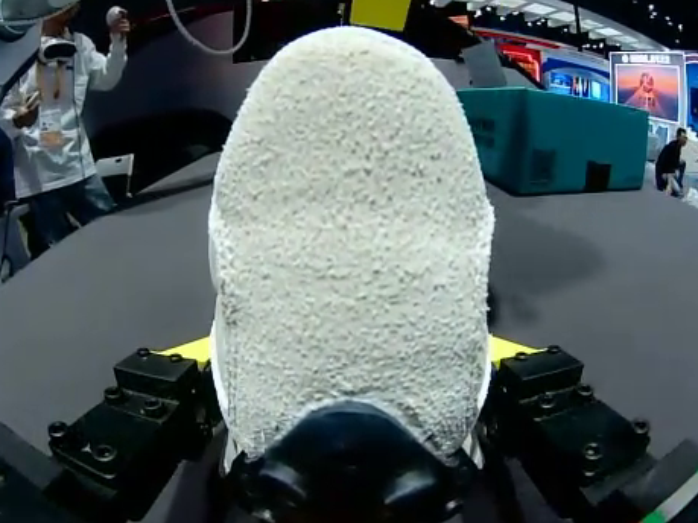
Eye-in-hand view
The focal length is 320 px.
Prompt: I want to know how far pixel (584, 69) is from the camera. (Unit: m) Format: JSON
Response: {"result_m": 4.330}

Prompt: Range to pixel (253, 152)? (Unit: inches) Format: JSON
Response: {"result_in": 2.5}

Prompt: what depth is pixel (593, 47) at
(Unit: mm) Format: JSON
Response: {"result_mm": 4166}

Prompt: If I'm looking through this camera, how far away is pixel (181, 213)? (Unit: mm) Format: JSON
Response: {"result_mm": 381}

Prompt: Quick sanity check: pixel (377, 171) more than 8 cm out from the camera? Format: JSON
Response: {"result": false}

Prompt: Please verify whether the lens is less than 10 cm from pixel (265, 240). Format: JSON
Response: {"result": true}

